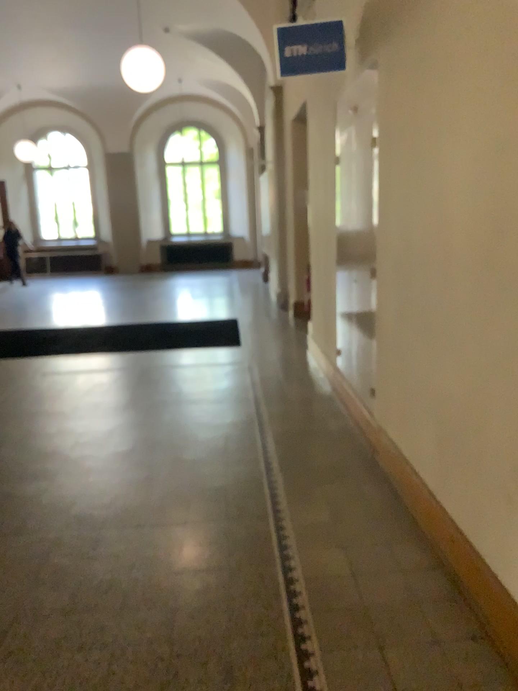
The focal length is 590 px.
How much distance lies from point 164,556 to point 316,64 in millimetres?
2875

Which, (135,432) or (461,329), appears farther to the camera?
(135,432)

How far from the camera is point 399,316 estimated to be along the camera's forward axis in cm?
291

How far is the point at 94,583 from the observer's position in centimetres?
237

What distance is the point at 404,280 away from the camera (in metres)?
2.79

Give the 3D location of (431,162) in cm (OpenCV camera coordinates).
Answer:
(69, -70, 232)

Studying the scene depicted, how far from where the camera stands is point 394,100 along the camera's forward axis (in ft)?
9.14

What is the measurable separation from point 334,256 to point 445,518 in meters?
2.08

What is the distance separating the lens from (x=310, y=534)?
8.70ft

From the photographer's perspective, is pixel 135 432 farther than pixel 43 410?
No

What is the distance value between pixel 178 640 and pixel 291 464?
4.94 feet

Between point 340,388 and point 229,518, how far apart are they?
1.78 metres

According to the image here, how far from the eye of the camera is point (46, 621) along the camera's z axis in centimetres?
216

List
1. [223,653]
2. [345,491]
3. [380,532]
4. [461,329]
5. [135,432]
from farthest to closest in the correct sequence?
1. [135,432]
2. [345,491]
3. [380,532]
4. [461,329]
5. [223,653]

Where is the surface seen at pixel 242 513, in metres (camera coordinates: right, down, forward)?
(-0.07, 0.86, 2.88)

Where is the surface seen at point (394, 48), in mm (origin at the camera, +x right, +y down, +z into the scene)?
(639, -1357, 2748)

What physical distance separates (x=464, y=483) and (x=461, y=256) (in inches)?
32.6

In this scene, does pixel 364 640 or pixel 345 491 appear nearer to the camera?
pixel 364 640

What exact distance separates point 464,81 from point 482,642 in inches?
74.2

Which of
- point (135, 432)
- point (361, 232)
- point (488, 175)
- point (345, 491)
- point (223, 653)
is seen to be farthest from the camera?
point (135, 432)

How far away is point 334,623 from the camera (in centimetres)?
207

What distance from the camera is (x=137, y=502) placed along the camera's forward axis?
3037 mm

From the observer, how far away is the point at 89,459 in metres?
3.61
